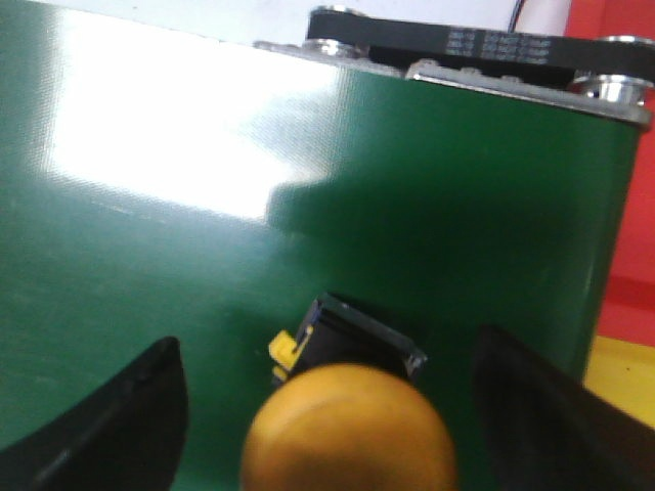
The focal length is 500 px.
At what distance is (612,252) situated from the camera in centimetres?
16.3

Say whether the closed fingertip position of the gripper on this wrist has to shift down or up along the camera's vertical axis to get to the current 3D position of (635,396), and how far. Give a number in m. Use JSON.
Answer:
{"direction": "down", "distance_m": 0.042}

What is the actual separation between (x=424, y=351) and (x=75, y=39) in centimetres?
14.8

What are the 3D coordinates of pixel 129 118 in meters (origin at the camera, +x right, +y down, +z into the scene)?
(-0.061, -0.036, 0.160)

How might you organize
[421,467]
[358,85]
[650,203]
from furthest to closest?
[650,203] → [358,85] → [421,467]

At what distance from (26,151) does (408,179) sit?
12.1 cm

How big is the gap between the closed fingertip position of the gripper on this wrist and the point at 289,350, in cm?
3.9

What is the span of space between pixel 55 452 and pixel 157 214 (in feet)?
0.322

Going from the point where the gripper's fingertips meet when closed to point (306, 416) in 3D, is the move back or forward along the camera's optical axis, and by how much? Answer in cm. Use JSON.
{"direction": "back", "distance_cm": 2.1}

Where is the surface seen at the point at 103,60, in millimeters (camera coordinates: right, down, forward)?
(-69, -54, 159)

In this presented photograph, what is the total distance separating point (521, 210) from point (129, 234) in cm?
12.4

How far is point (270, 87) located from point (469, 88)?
6.2cm

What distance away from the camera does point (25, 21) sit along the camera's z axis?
6.26 inches

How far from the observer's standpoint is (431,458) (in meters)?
0.095

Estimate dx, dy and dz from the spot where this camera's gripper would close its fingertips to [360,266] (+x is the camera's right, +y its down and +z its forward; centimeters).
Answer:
(0.9, -2.1, 4.4)

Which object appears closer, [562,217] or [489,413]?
[489,413]

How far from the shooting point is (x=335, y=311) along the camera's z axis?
15.6 cm

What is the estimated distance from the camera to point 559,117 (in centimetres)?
15.8

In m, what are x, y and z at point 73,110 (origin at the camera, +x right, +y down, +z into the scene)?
(-0.079, -0.039, 0.160)

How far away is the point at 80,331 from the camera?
0.162m

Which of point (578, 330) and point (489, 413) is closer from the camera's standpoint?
point (489, 413)

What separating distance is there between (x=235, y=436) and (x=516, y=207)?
11.5cm

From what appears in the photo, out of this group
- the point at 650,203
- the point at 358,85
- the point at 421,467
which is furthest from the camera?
the point at 650,203

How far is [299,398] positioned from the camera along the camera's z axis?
9.8cm

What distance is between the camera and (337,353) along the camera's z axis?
0.137 m

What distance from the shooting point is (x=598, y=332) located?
200mm

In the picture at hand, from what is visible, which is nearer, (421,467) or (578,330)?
(421,467)
